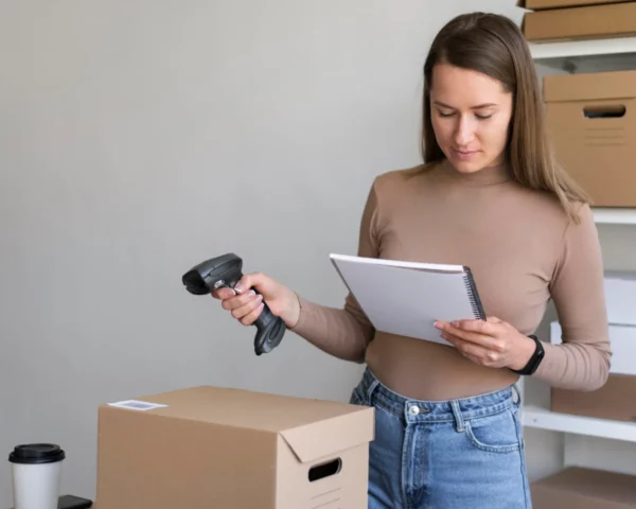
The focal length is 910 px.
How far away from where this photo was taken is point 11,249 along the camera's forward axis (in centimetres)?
286

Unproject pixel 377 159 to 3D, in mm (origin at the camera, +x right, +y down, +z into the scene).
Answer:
(142, -225, 2160)

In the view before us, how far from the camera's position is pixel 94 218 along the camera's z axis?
2.68 meters

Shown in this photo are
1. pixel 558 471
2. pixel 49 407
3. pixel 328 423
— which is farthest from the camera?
pixel 49 407

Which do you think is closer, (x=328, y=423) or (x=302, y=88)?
(x=328, y=423)

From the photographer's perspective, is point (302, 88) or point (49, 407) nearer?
point (302, 88)

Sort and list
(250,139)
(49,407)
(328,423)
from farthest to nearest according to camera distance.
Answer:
1. (49,407)
2. (250,139)
3. (328,423)

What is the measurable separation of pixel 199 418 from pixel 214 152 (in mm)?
1378

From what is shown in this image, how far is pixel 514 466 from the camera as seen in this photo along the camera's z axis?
1304mm

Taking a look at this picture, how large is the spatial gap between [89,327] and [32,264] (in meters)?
0.30

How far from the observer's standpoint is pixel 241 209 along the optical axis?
7.82 ft

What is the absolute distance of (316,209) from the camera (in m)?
2.26

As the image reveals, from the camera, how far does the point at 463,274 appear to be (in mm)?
1121

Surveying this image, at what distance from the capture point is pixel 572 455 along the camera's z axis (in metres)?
1.98

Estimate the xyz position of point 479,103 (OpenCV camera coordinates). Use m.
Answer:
(0.23, -0.21, 1.30)

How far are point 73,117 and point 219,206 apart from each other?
2.05 feet

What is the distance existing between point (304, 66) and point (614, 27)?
0.89 meters

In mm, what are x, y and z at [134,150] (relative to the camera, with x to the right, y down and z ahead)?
(-522, -296, 2588)

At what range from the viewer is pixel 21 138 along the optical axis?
283 centimetres

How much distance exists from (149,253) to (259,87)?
587mm

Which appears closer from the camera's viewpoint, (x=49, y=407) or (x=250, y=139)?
(x=250, y=139)

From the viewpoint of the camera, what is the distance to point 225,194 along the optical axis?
7.90 feet

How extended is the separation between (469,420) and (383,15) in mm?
1163
